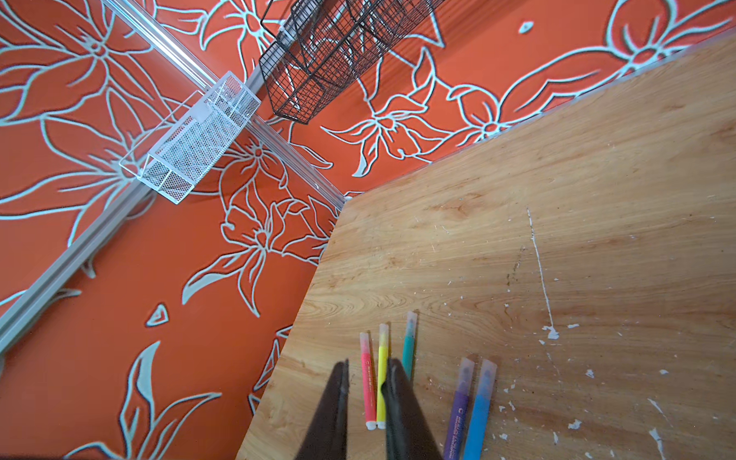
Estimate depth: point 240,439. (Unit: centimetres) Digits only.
62.0

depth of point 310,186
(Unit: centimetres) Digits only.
87.0

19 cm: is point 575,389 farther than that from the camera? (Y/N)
Y.

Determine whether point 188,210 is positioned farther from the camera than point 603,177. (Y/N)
Y.

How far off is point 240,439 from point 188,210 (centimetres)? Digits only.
48.6

